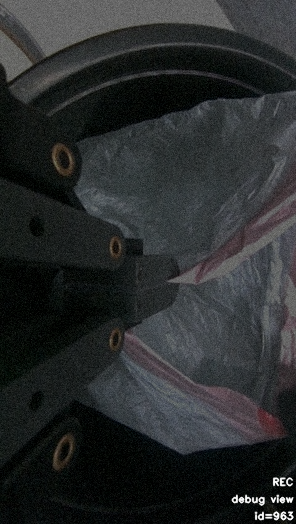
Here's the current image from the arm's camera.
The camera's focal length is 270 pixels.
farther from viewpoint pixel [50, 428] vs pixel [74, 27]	pixel [74, 27]
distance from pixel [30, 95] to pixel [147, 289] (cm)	7.5
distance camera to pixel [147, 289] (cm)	9.6
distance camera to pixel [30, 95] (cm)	8.6
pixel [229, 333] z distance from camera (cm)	18.4
